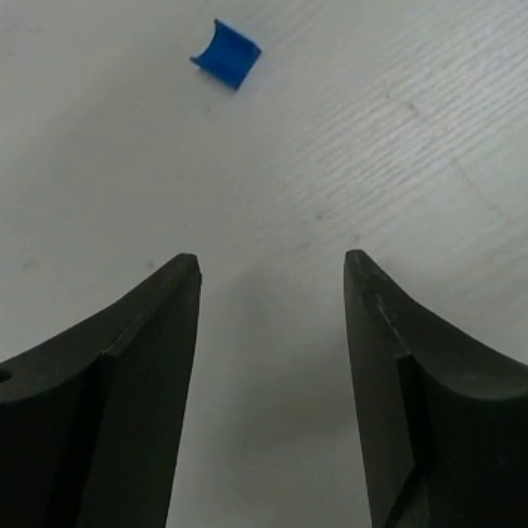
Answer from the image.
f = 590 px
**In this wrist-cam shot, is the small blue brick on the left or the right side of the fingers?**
Left.

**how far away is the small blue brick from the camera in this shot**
19.0 centimetres.

